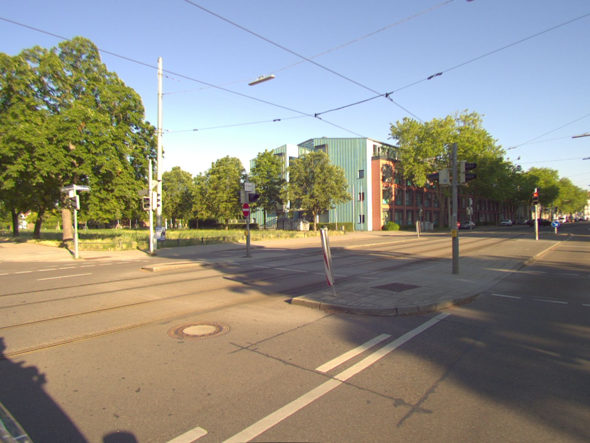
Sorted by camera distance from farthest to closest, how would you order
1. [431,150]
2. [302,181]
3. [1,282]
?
[431,150], [302,181], [1,282]

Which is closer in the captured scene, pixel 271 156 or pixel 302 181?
pixel 302 181

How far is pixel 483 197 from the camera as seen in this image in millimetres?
76088

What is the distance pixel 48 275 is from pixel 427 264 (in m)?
12.4

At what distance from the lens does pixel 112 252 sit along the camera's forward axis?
19364 mm

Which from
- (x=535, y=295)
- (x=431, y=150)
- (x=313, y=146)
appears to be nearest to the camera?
(x=535, y=295)

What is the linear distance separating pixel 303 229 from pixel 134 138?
79.2ft

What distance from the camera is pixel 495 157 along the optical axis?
5569cm

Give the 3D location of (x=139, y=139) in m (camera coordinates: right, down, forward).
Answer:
(-10.44, -5.35, 24.32)

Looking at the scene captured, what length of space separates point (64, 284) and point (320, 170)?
32819mm

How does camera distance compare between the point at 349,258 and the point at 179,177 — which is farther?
the point at 179,177

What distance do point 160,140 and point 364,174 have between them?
136 feet

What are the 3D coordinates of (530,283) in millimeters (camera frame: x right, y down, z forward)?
(5695, 1459, 9111)

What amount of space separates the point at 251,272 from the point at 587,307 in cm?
785

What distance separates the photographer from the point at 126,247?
68.7 feet

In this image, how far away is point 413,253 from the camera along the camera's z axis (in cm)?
1717

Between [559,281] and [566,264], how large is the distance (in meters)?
4.23

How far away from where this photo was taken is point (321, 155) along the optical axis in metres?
41.4

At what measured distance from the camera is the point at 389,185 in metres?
55.8

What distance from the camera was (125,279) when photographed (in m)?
9.85

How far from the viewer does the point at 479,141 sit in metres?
49.5

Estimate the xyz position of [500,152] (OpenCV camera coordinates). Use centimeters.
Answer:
(3694, -1208, 6741)

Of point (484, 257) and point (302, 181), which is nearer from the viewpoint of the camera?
point (484, 257)
